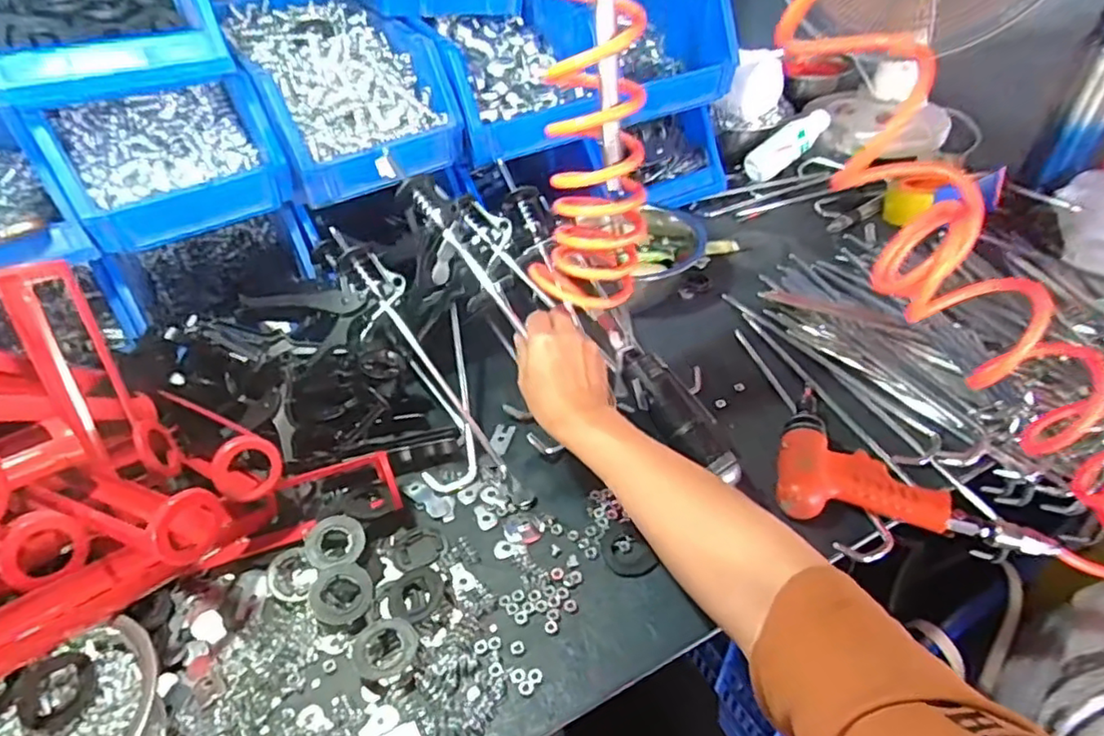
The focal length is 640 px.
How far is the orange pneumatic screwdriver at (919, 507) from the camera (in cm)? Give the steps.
Edge pixels: (801, 395), (1057, 557)
True size across the view ~ 27.9 cm
Size in pixels = sqrt((1057 - 801)**2 + (557 - 395)**2) = 303 px
Distance = focal length * true size / size in pixels = 640 * 27.9 / 303 = 58.9 cm
